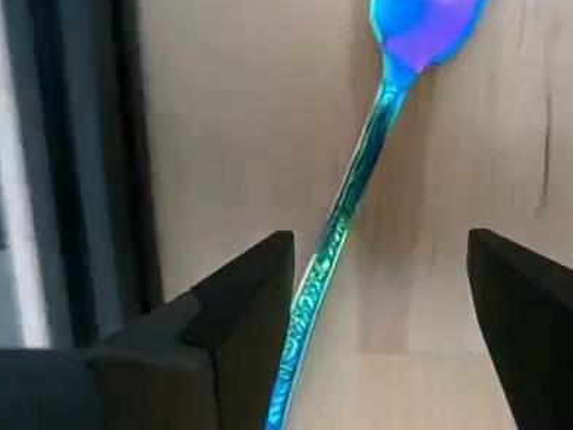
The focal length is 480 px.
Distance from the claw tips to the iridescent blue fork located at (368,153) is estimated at 1 in.
